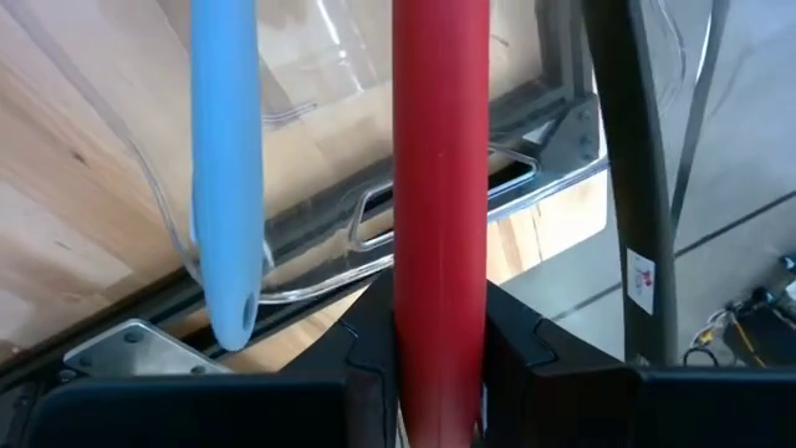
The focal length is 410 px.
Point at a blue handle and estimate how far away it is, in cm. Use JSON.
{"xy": [224, 162], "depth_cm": 9.9}
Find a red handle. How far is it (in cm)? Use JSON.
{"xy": [438, 310], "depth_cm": 7.0}
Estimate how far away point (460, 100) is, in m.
0.065
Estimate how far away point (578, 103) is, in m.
0.240
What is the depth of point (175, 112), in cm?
18.9
